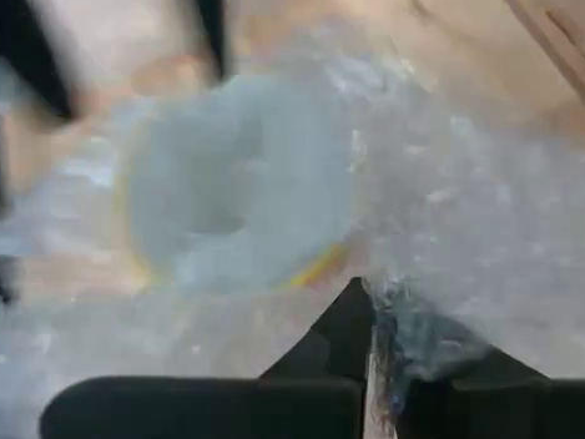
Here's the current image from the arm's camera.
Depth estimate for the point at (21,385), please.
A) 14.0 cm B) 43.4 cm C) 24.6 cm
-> C
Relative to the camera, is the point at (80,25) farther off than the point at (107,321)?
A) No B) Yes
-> B
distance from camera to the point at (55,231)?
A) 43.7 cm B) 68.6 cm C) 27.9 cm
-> C
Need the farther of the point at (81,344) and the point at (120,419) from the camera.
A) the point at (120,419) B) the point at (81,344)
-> B
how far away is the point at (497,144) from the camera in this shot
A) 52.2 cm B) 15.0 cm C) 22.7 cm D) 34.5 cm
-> C
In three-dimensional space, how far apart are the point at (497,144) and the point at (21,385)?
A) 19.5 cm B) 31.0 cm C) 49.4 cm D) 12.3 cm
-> B
